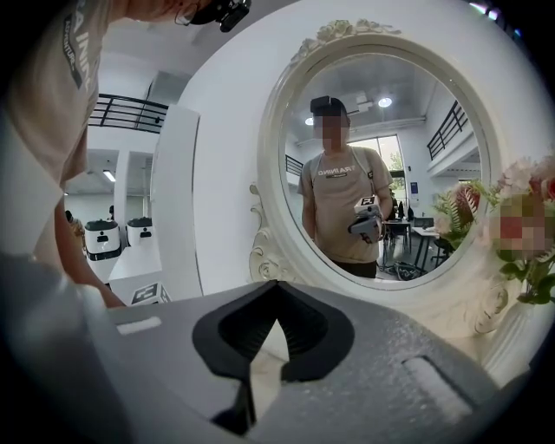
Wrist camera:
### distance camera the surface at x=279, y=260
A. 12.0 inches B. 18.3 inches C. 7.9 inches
A

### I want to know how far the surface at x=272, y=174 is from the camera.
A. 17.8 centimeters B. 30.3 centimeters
B

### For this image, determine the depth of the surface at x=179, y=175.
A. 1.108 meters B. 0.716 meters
B

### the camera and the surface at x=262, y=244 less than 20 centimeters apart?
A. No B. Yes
A

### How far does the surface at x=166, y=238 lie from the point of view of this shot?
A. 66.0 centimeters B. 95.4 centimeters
A

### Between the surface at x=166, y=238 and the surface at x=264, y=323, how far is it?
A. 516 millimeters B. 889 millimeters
B

